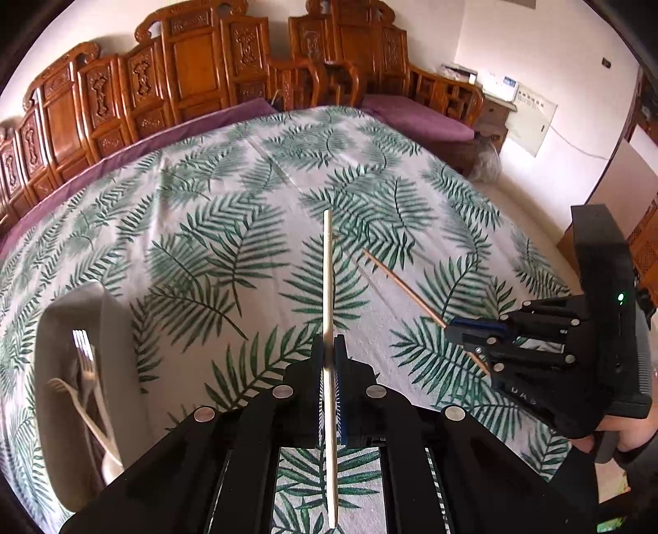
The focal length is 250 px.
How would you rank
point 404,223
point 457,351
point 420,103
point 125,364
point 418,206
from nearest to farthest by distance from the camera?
point 125,364 → point 457,351 → point 404,223 → point 418,206 → point 420,103

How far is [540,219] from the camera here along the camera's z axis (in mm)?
1179

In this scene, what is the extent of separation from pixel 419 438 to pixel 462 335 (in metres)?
0.146

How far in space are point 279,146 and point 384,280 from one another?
1.062 ft

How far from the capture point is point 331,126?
475mm

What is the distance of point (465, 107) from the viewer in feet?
2.970

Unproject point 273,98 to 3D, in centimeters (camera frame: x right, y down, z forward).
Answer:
(-24.4, -79.9, 88.9)

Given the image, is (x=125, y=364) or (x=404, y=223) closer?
(x=125, y=364)

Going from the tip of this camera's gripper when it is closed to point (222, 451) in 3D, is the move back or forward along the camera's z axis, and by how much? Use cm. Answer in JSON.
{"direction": "back", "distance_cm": 7.0}

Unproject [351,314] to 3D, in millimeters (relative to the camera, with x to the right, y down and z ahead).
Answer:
(20, 31, 223)

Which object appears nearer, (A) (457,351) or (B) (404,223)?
(A) (457,351)

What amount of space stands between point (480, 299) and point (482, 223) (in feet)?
0.467

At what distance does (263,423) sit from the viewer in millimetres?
65

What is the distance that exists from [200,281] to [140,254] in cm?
11.1

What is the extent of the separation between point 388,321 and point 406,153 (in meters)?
0.359

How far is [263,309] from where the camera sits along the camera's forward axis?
221 mm

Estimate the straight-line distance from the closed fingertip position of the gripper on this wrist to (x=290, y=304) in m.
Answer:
0.102

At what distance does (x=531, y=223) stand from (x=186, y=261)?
175.1 cm

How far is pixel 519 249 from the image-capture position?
293mm

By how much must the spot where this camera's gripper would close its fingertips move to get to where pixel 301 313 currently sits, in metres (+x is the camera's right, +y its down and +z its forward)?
(-0.024, -0.005, 0.091)

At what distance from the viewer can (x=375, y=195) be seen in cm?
32.8

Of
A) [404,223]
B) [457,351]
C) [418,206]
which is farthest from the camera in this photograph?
[418,206]

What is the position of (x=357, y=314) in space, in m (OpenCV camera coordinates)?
(0.026, 0.031, 0.224)

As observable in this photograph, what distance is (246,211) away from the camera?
0.971 ft

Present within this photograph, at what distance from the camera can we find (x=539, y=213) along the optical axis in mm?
1170

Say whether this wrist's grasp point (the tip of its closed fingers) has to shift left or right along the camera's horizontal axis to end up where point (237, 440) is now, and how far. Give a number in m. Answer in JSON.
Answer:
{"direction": "left", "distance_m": 0.025}

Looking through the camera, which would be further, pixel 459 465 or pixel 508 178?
pixel 508 178
